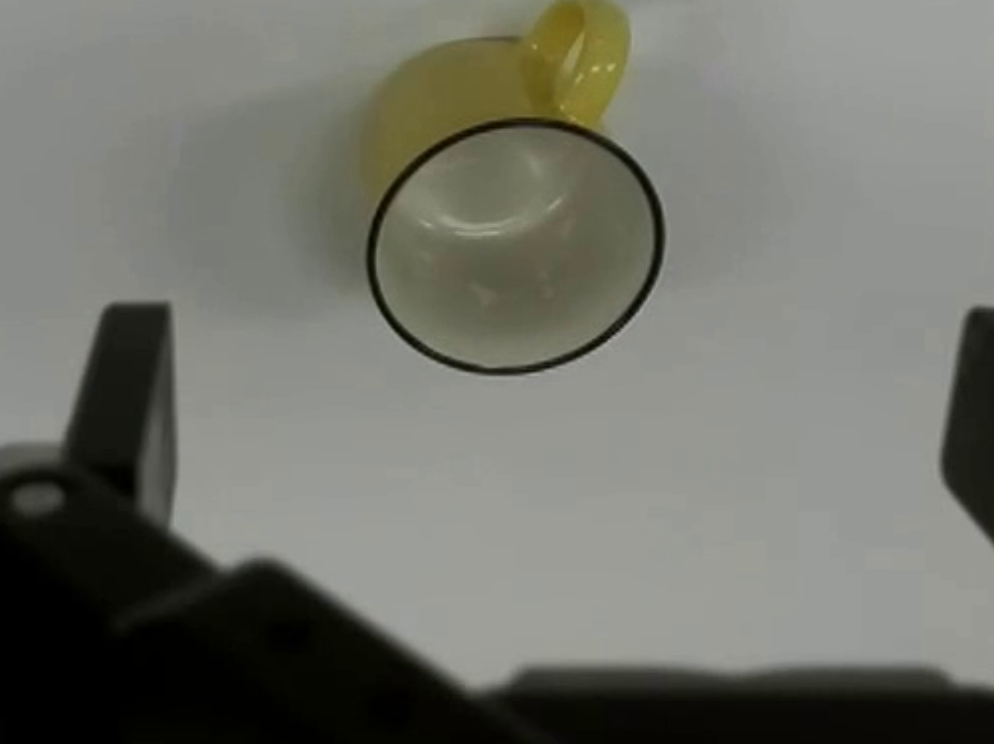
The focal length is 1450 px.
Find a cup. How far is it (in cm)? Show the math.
Position in the image: (515, 204)
Endpoints: (477, 38), (538, 369)
Size in the image = sqrt((538 - 477)^2 + (369 - 38)^2) = 337 px
Real size: about 11.8 cm
Depth = focal length * real size / size in the image = 1450 * 11.8 / 337 = 50.8 cm
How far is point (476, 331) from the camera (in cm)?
50.0
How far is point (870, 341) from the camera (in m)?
0.596
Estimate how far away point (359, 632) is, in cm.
9.3
